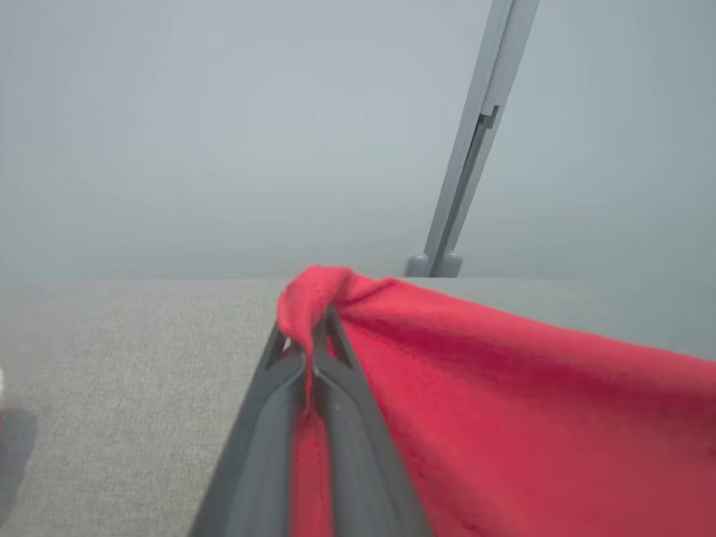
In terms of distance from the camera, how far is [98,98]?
1.535 ft

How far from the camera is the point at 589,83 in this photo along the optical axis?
0.61m

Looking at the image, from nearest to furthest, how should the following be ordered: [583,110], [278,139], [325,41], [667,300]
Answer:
[667,300]
[325,41]
[278,139]
[583,110]

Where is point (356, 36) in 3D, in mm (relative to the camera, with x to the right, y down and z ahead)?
(-3, -311, 502)

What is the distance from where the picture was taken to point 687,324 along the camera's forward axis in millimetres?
400

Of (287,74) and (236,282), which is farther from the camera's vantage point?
(287,74)

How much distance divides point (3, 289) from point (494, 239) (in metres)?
0.76

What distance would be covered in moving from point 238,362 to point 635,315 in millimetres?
398

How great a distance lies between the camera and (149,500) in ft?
0.57

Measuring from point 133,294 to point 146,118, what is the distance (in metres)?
0.30

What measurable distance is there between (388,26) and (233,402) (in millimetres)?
508

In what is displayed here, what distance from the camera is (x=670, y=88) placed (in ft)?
2.09

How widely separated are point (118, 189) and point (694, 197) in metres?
1.06

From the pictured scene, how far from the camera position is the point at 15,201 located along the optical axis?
0.51 meters

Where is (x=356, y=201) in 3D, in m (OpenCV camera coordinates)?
(-0.003, -0.113, 0.633)

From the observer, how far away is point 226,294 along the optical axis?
346 mm

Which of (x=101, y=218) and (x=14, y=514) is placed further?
(x=101, y=218)

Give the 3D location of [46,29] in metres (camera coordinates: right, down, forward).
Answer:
(-0.389, -0.303, 0.415)

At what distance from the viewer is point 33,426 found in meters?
0.20

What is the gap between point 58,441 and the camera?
0.19 m

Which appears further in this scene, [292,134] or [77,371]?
[292,134]

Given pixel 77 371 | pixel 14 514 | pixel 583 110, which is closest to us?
pixel 14 514

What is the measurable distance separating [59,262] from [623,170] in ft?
3.33
